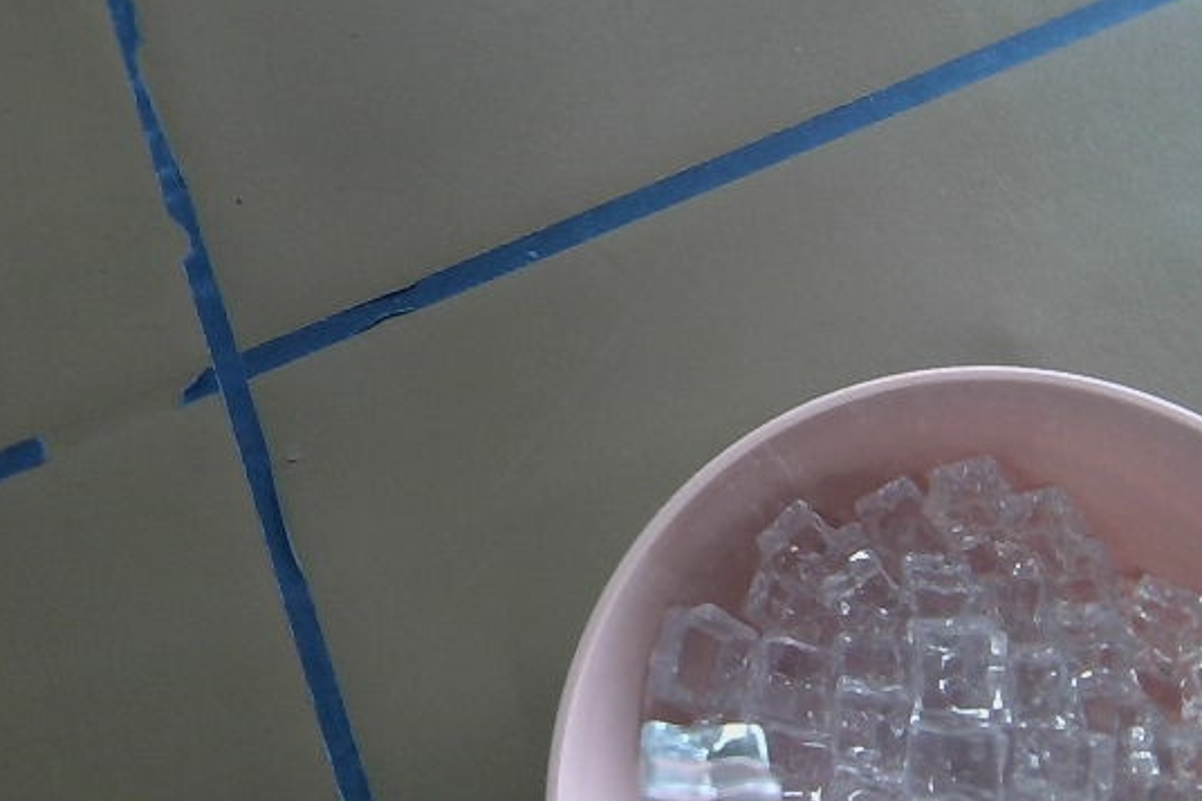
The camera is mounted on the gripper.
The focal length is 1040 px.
What's the minimum gripper opening that fits around the ice at pixel (700, 649), in centimetres? Answer in a sentence.
Answer: The real width of the ice at pixel (700, 649) is roughly 2.6 centimetres.
Between the pink bowl at pixel (1189, 503) and the ice at pixel (700, 649), what's the distance, in centimetres? Answer in a sentence.
Answer: The ice at pixel (700, 649) lies at a distance from the pink bowl at pixel (1189, 503) of about 13.2 centimetres.
